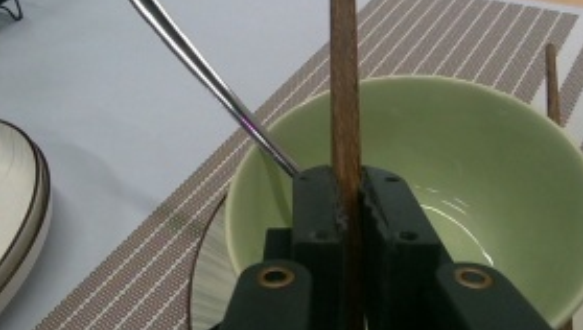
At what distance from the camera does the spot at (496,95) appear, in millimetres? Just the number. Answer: 172
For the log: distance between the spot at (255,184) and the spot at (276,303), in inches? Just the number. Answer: 4.4
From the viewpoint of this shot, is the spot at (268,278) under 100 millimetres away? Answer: yes
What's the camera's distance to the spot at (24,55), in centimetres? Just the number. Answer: 41.6
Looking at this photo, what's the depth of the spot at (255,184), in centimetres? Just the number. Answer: 17.5
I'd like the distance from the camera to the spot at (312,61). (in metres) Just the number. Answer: 0.333
